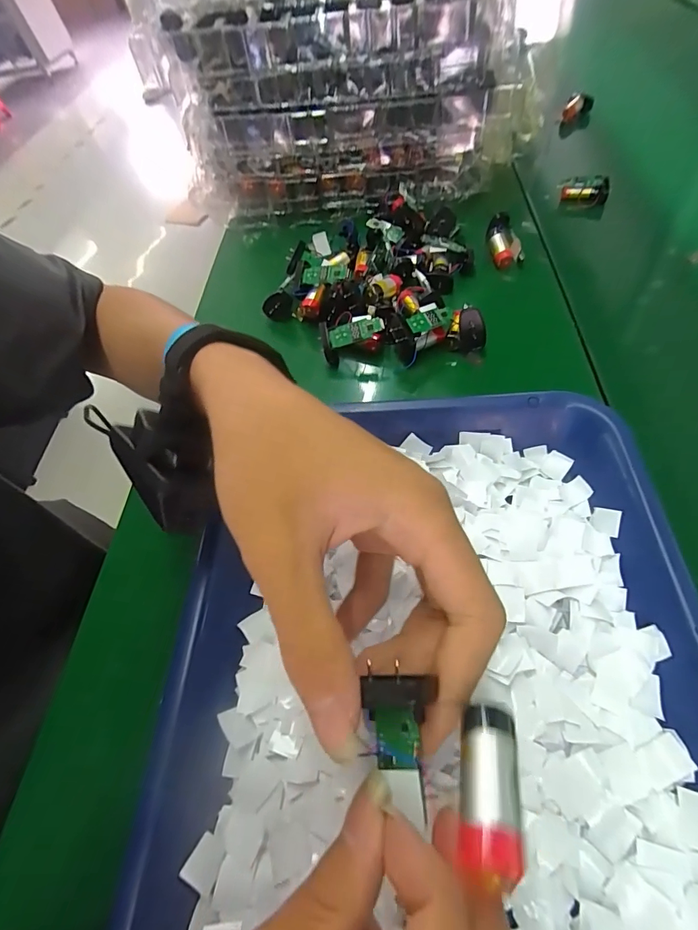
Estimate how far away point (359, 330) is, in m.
0.34
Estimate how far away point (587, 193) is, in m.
0.46
